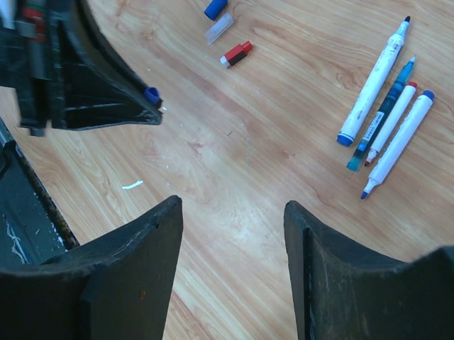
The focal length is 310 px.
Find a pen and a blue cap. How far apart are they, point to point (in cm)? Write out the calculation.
Pen: at (423, 102), depth ≈ 26.5 cm
Blue cap: at (211, 14), depth ≈ 38.4 cm
Difference in the image plane ≈ 24.2 cm
Depth difference = 38.4 - 26.5 = 11.9 cm
Straight-line distance = sqrt(difference in the image plane^2 + depth difference^2) = sqrt(24.2^2 + 11.9^2) = 27.0 cm
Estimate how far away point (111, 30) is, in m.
0.469
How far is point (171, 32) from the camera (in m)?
0.418
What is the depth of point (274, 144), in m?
0.324
